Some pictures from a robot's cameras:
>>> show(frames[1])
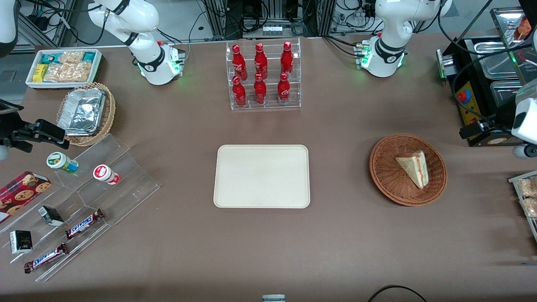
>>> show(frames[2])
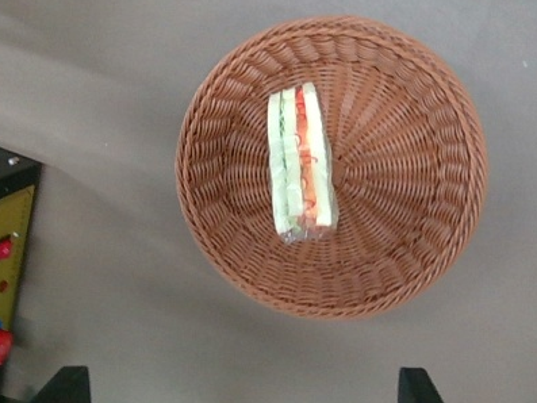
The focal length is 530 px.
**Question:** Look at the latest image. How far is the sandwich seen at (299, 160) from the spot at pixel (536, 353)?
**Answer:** Roughly 358 mm

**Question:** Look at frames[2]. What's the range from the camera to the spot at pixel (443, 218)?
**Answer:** Roughly 506 mm

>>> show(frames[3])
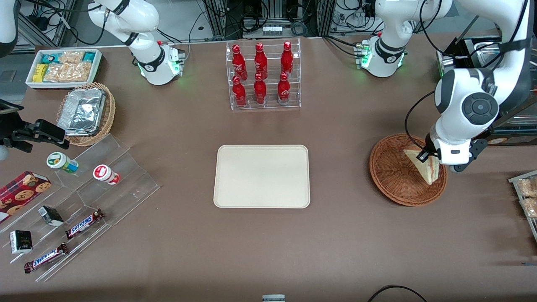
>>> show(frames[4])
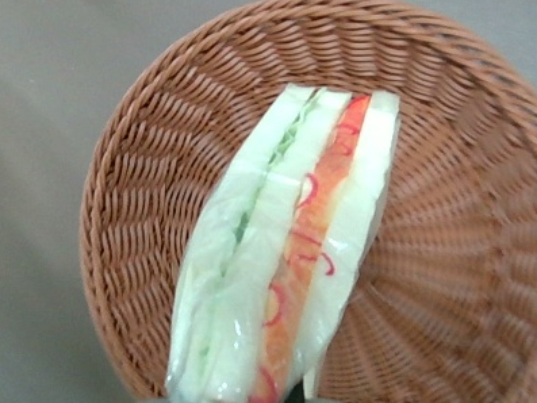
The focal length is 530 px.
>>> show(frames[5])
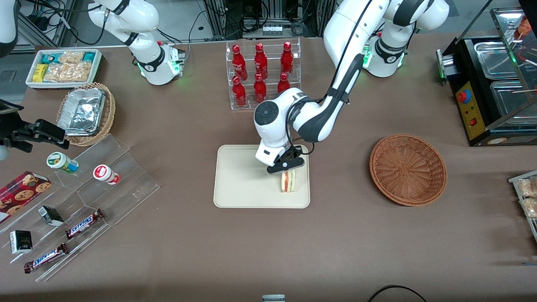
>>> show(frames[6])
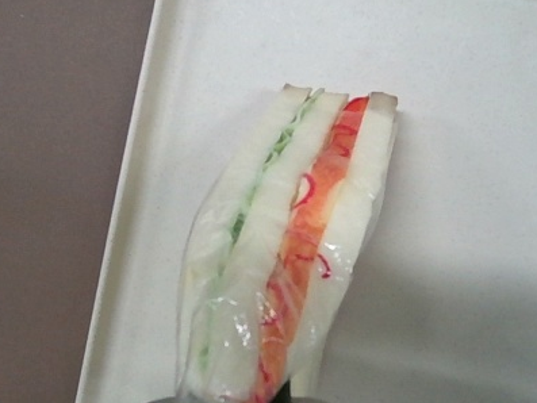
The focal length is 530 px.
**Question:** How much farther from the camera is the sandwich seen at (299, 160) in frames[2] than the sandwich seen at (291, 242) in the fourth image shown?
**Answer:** 292 mm

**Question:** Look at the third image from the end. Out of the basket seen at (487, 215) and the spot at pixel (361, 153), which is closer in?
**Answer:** The spot at pixel (361, 153)

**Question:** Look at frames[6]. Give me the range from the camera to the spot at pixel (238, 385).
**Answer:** Roughly 131 mm

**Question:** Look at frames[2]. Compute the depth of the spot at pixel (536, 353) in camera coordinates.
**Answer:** Roughly 568 mm

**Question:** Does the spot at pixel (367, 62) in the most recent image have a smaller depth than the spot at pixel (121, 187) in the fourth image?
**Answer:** Yes

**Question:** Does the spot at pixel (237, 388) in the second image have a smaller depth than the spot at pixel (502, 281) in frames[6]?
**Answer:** No

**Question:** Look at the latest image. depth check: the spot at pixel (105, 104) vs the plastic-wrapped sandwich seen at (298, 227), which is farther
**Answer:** The spot at pixel (105, 104)

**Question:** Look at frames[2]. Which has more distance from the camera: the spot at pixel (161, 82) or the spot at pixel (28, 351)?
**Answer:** The spot at pixel (28, 351)

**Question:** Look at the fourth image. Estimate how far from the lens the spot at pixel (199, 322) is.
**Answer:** Roughly 143 mm

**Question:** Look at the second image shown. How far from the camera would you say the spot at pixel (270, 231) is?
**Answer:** Roughly 559 mm

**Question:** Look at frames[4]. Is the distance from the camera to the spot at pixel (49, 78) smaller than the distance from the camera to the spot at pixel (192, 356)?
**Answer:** No

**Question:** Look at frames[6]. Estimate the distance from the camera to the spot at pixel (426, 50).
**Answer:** Roughly 214 mm

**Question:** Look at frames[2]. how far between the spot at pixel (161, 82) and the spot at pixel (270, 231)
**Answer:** Roughly 193 mm

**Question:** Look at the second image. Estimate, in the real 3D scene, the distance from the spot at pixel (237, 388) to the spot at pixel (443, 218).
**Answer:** Roughly 325 mm

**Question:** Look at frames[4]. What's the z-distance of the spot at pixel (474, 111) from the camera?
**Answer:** Roughly 288 mm

